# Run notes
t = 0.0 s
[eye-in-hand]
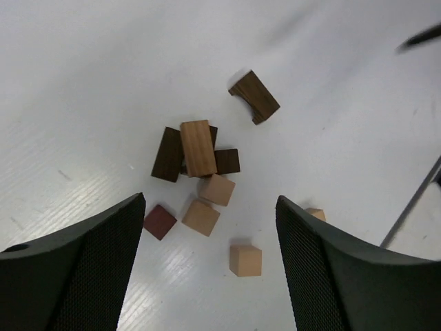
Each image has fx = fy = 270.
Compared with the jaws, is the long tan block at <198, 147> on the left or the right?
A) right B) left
B
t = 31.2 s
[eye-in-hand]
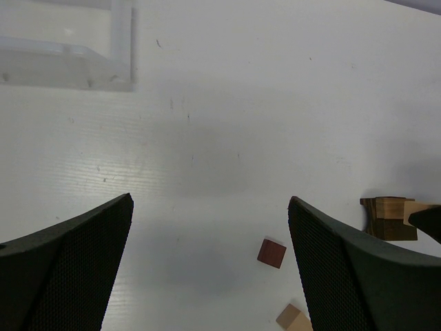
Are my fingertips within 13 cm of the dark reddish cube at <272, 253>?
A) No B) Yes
A
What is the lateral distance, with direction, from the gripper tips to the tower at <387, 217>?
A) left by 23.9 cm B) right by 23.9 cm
B
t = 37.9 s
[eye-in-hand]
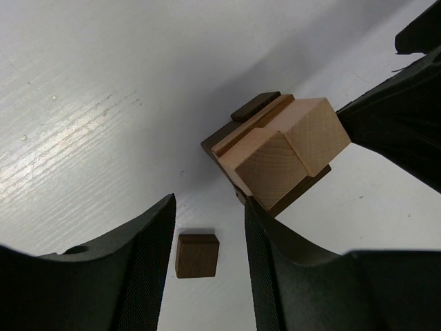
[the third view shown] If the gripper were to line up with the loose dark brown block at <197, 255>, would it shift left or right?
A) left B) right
A
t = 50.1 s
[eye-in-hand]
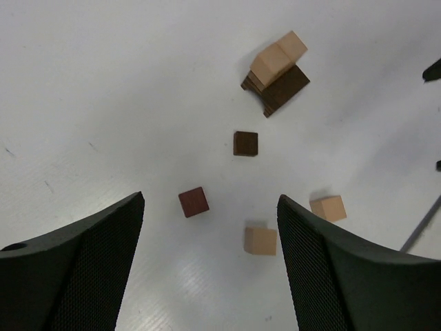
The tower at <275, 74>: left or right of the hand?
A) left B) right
B
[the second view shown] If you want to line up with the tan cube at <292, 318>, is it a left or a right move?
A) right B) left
A
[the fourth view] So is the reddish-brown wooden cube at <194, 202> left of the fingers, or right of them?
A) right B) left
B
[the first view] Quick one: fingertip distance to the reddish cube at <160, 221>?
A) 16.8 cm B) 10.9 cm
A
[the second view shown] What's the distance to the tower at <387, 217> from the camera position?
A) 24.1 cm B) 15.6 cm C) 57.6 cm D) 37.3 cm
D
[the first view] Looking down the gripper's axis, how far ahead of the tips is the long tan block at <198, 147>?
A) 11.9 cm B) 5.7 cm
A
